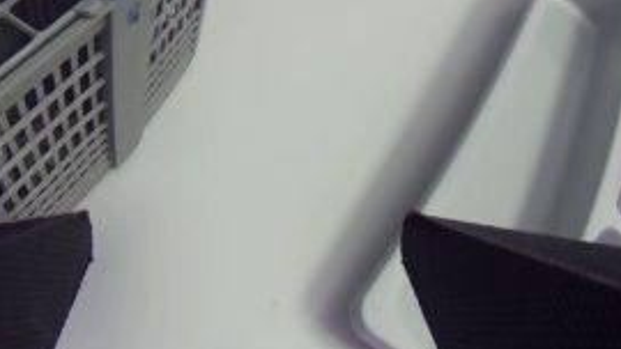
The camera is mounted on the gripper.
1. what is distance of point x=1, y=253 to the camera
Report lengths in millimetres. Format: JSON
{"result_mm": 66}
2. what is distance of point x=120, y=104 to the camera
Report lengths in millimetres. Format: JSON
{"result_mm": 187}
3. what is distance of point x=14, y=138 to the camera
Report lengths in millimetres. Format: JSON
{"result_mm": 139}
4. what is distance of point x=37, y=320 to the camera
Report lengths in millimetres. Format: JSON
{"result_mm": 78}
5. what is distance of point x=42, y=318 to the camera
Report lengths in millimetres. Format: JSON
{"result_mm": 80}
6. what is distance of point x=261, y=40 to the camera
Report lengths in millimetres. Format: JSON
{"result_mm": 290}
